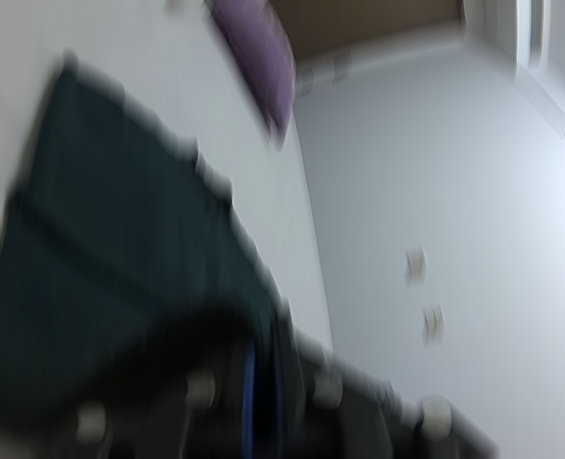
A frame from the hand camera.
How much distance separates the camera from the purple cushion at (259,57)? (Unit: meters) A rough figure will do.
Approximately 0.8 m.
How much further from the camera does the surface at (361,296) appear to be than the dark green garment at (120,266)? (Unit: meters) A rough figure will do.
Approximately 1.5 m.
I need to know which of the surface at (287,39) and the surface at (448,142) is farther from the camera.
The surface at (287,39).
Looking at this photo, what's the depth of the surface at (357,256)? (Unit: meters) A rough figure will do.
Approximately 1.9 m.
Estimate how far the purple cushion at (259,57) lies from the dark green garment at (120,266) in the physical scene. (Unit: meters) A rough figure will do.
Approximately 0.8 m.
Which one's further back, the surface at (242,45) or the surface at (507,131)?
The surface at (507,131).
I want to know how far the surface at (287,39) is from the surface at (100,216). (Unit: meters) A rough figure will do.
Approximately 2.9 m.
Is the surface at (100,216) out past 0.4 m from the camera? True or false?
False.
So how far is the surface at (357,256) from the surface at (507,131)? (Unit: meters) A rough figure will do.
Approximately 1.3 m.
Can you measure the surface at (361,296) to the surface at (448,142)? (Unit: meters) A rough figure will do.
Approximately 1.2 m.
